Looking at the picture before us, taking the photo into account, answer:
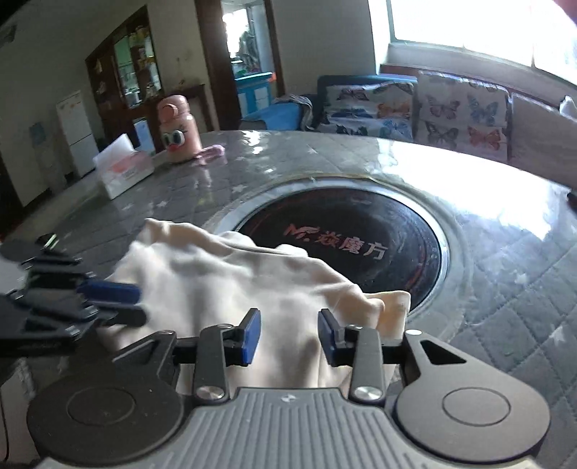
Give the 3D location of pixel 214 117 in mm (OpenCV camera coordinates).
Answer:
(-791, -1416, 2532)

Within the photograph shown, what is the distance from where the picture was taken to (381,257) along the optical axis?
0.252m

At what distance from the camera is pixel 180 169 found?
1.679ft

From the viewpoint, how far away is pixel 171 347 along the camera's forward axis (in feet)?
0.249

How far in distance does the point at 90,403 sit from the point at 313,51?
2240 millimetres

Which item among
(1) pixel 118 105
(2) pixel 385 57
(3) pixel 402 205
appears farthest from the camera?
(1) pixel 118 105

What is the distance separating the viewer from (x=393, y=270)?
0.777 ft

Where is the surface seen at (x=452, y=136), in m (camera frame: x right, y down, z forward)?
(0.967, -0.674, 1.265)

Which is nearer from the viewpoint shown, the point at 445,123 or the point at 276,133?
the point at 276,133

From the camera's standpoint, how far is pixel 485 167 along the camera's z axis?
0.381m

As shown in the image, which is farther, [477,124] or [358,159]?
[477,124]

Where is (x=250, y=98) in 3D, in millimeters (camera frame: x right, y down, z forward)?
(-493, -1970, 3045)

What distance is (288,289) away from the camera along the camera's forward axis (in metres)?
0.209

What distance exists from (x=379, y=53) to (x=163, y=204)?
2.042 m

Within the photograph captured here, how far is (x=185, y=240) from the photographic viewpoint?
26.7 cm

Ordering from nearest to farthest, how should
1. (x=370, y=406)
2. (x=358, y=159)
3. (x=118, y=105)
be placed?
(x=370, y=406) < (x=358, y=159) < (x=118, y=105)

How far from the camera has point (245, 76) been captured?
321.2 centimetres

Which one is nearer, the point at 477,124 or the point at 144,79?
the point at 477,124

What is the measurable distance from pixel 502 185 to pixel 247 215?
41.2 cm

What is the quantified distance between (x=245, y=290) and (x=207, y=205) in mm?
205

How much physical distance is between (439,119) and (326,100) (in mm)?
775

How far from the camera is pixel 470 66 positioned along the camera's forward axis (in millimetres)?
1454

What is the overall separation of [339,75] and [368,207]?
1769mm
